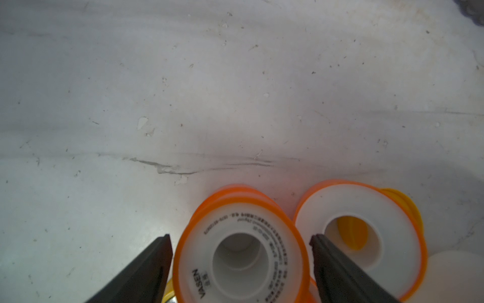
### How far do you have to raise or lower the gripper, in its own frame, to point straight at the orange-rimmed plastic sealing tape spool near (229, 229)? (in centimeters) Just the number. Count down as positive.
-1.0

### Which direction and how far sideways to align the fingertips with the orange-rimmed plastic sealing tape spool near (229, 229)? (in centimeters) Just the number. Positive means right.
-0.6

